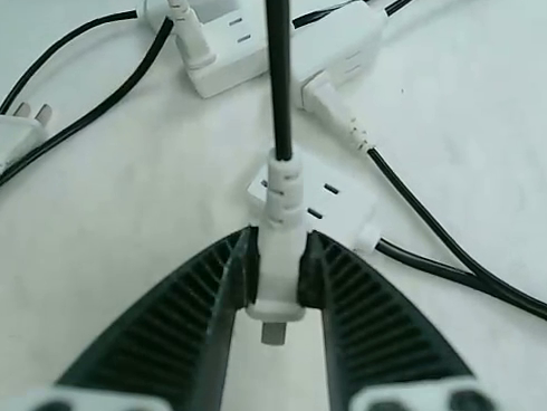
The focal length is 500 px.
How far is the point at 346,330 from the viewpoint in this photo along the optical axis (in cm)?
9.9

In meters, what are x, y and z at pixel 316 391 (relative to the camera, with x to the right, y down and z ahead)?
(0.016, 0.068, 0.187)

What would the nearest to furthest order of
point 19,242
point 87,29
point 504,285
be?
point 504,285 → point 19,242 → point 87,29

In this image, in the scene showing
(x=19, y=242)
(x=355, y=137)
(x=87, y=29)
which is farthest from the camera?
(x=87, y=29)

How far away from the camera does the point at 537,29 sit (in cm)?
22.1

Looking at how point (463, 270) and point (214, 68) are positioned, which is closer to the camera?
point (463, 270)

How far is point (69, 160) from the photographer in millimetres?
253

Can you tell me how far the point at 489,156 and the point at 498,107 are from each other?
0.024 m

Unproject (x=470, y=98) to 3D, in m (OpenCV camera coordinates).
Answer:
(0.087, -0.047, 0.216)

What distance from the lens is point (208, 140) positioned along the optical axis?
23.9 centimetres

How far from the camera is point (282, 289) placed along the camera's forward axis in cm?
13.4

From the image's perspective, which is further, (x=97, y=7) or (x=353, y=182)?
(x=97, y=7)

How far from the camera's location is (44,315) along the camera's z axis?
0.225 meters

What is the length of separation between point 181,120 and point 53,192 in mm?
69

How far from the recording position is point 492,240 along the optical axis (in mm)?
192

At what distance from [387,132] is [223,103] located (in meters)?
0.081

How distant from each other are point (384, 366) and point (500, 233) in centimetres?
12.6

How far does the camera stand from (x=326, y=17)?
8.59 inches

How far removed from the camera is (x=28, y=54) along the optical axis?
0.942 feet

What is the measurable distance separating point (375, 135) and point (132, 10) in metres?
0.153

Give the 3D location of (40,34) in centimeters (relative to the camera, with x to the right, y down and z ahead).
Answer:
(-13.1, -9.7, 29.1)

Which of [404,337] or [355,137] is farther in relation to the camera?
[355,137]

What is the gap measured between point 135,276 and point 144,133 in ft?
0.232
